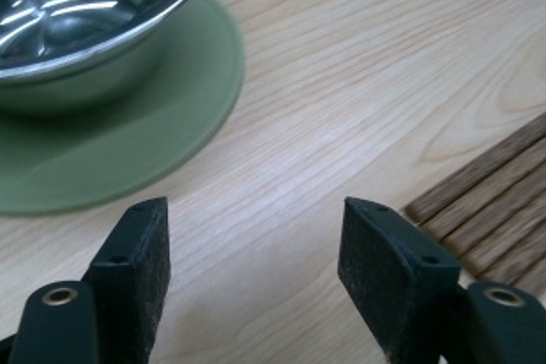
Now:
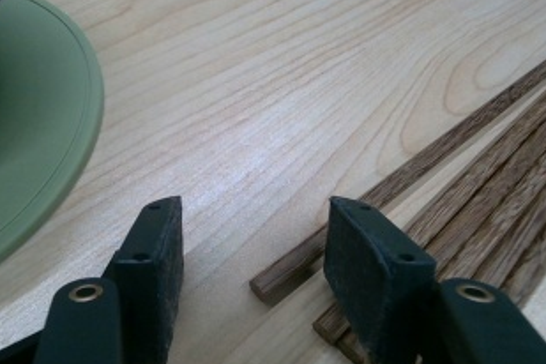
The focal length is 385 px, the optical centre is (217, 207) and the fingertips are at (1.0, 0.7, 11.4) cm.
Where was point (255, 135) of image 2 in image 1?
[368, 91]
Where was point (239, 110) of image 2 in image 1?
[355, 72]
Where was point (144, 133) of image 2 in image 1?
[277, 86]
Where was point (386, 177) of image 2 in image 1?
[487, 134]
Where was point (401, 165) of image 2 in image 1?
[502, 123]
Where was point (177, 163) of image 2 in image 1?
[305, 109]
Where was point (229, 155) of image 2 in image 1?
[346, 107]
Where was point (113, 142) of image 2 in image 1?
[254, 91]
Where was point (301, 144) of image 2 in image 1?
[408, 100]
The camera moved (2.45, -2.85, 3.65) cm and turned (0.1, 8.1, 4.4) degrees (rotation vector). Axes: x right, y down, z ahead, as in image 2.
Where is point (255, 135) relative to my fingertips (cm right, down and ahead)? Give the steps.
Same point in image 1: (368, 91)
Lens distortion: small
Corrected for the turn = (368, 91) rotated by (-0.1, -8.1, -4.4) degrees = (299, 88)
Shift in y = 88 - 135 = -47 px
Pixels from centre = 88 - 207 = -119 px
Depth = (focal length * move down - pixels from centre * move ahead) / shift = (385 * (-2.85) - (-119) * 3.65) / (-47) = (-1097.25 - (-434.35)) / (-47) = -662.9 / (-47) = 14.1 cm
Right of the camera = (x - centre x) * depth / focal length = (255 - 217) * 14.1 / 385 = 1.4 cm
Down from the camera = (y - centre y) * depth / focal length = (135 - 207) * 14.1 / 385 = -2.6 cm
From the fingertips = (right, down, depth) - fingertips = (1.4, -2.6, 14.1) - (1.0, 0.7, 11.4) = (0.4, -3.3, 2.7) cm
Between the fingers? no
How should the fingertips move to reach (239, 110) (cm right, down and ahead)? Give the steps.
Same point in image 1: (355, 72)
Lens distortion: small
Corrected for the turn = (355, 72) rotated by (-0.1, -8.1, -4.4) degrees = (286, 70)
Shift in x = 286 - 239 = 47 px
Pixels from centre = 286 - 217 = 69 px
Depth = (focal length * move right - pixels from centre * move ahead) / shift = (385 * 2.45 - 69 * 3.65) / 47 = (943.25 - 251.85) / 47 = 691.4 / 47 = 14.7 cm
Right of the camera = (x - centre x) * depth / focal length = (239 - 217) * 14.7 / 385 = 0.8 cm
Down from the camera = (y - centre y) * depth / focal length = (110 - 207) * 14.7 / 385 = -3.7 cm
From the fingertips = (right, down, depth) - fingertips = (0.8, -3.7, 14.7) - (1.0, 0.7, 11.4) = (-0.2, -4.4, 3.3) cm
Between the fingers? no
